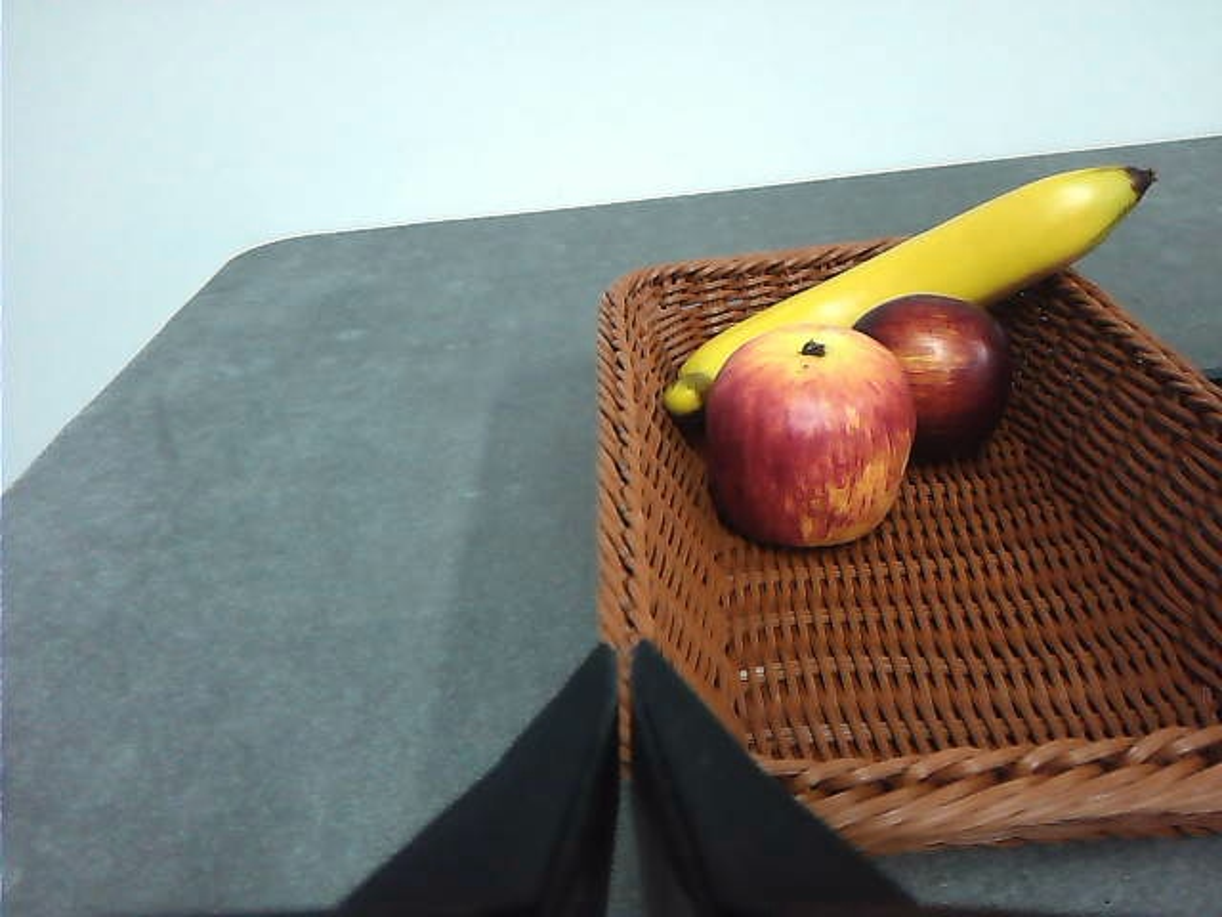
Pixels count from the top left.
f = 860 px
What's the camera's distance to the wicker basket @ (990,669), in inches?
It's about 10.0 in away.
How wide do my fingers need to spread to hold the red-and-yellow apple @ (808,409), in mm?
My estimate is 65 mm.
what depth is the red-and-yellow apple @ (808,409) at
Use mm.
267 mm.
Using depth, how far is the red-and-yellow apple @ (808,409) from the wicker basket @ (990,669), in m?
Close to 0.093 m.
